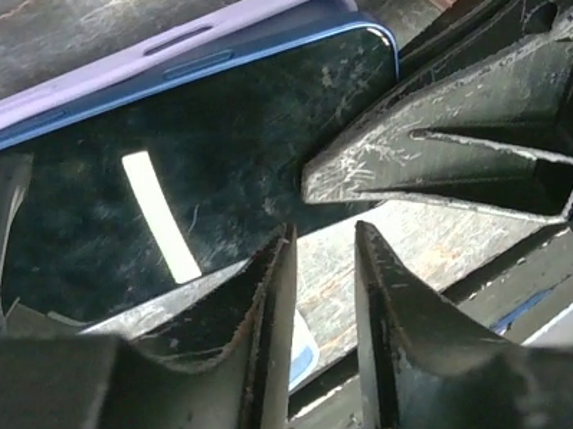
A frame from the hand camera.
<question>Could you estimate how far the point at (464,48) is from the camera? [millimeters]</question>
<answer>141 mm</answer>
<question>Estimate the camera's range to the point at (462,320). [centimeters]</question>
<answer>8.5 cm</answer>
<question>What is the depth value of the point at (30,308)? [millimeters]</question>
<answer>142 mm</answer>
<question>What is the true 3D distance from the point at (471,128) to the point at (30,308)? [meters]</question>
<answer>0.123 m</answer>
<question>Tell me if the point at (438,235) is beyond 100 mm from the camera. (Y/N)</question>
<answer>Y</answer>
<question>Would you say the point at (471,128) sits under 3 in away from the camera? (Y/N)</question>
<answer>N</answer>
